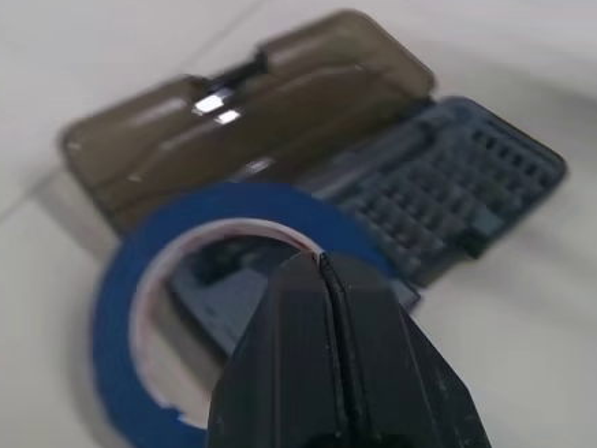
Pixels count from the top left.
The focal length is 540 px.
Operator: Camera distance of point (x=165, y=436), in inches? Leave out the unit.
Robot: 7.1
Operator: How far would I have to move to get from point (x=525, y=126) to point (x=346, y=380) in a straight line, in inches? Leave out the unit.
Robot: 11.7
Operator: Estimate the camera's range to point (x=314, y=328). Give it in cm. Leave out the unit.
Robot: 6.8
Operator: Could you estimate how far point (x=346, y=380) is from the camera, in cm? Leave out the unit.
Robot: 6.2
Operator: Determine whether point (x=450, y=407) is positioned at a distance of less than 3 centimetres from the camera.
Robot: no
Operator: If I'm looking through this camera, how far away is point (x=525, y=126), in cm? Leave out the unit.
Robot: 31.9
